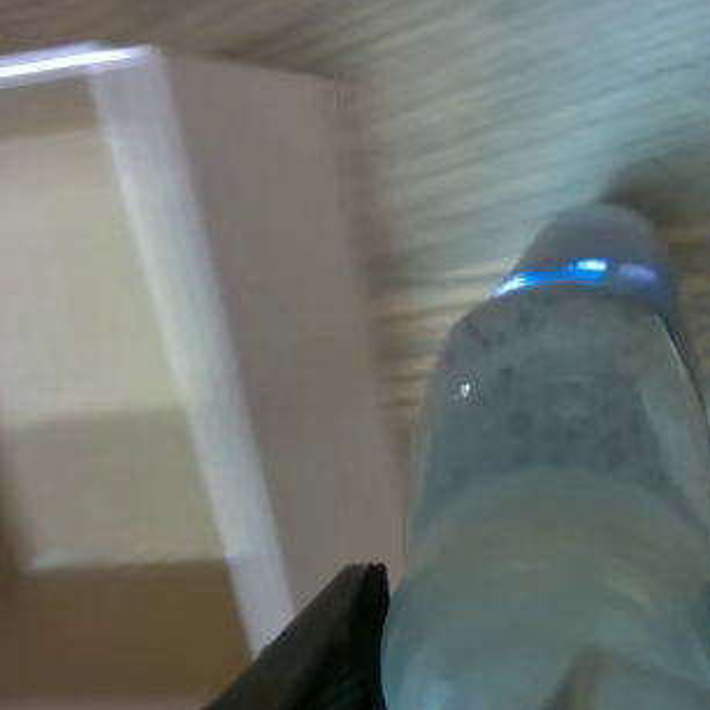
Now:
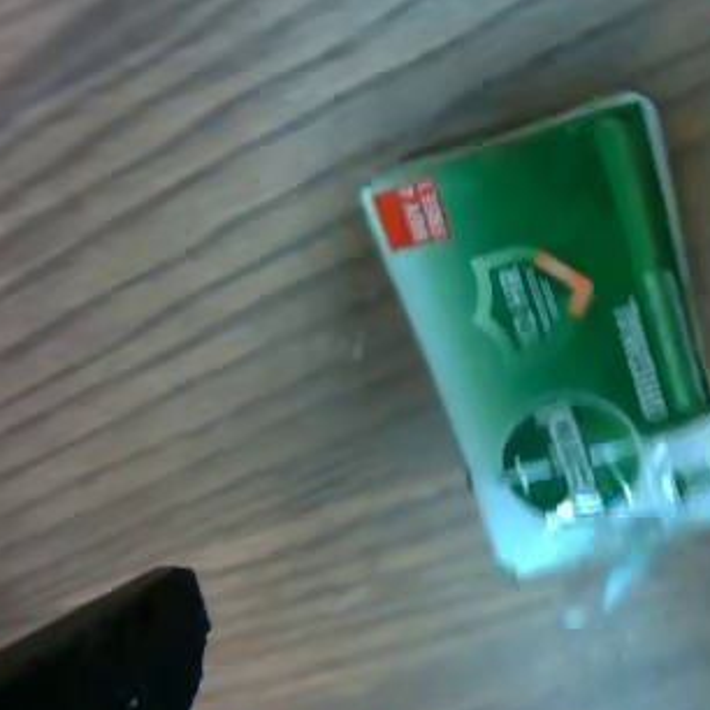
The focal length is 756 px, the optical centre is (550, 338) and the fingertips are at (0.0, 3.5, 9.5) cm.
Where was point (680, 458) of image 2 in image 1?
out of view
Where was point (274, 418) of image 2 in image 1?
[644, 156]
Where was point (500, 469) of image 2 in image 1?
out of view
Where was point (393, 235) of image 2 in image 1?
out of view
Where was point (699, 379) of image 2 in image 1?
out of view
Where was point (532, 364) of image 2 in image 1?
out of view
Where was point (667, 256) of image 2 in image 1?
out of view
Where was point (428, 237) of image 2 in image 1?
out of view
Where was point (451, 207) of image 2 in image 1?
out of view
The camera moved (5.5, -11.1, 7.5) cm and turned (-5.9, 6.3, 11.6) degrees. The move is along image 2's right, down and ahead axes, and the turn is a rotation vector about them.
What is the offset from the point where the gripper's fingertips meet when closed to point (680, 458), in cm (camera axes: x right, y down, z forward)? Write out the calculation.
Match in image 1: out of view, so can't triangulate
Depth: about 15.4 cm
Right of the camera = (x - centre x) * depth / focal length = (680 - 550) * 15.4 / 756 = 2.6 cm
Down from the camera = (y - centre y) * depth / focal length = (458 - 338) * 15.4 / 756 = 2.4 cm
From the fingertips = (right, down, depth) - fingertips = (2.6, 2.4, 15.4) - (0.0, 3.5, 9.5) = (2.6, -1.1, 5.9) cm
Between the fingers? no
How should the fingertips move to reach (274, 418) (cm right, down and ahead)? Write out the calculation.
Match in image 1: (644, 156)
Lens distortion: small
Without the rotation = (644, 156) rotated by (5.9, -6.3, -11.6) degrees = (515, 66)
Disparity in y = 66 - 418 = -352 px
Pixels from centre = 66 - 338 = -272 px
Depth = (focal length * move down - pixels from centre * move ahead) / disparity = (756 * (-11.1) - (-272) * 7.5) / (-352) = (-8391.6 - (-2040)) / (-352) = -6351.6 / (-352) = 18.0 cm
Right of the camera = (x - centre x) * depth / focal length = (274 - 550) * 18.0 / 756 = -6.6 cm
Down from the camera = (y - centre y) * depth / focal length = (418 - 338) * 18.0 / 756 = 1.9 cm
From the fingertips = (right, down, depth) - fingertips = (-6.6, 1.9, 18.0) - (0.0, 3.5, 9.5) = (-6.6, -1.6, 8.5) cm
Between the fingers? no
